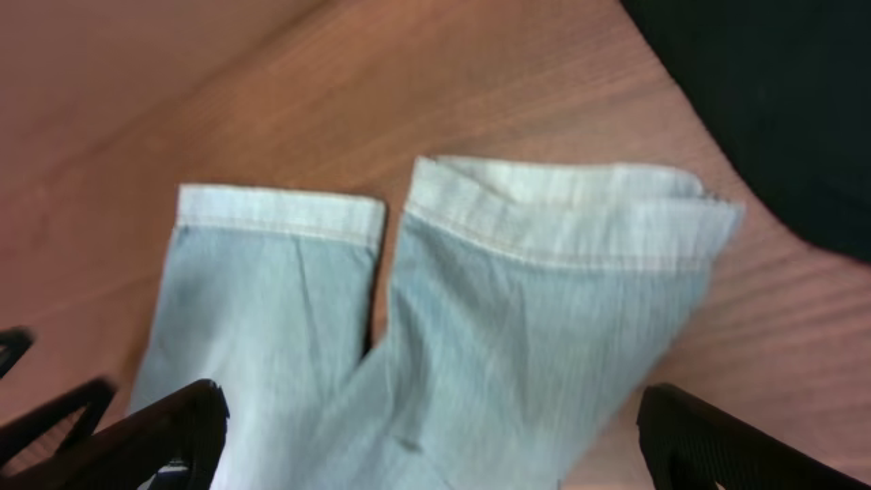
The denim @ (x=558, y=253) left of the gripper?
No.
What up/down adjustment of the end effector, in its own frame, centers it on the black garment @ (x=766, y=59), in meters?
0.06 m up.
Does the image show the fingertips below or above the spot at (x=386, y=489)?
Above.
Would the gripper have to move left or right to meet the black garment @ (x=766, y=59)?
Right.
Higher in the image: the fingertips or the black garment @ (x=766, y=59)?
The black garment @ (x=766, y=59).
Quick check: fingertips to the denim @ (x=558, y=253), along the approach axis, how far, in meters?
~0.16 m.
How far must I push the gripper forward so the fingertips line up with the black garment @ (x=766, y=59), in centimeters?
~18 cm.
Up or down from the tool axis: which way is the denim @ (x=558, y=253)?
Down.
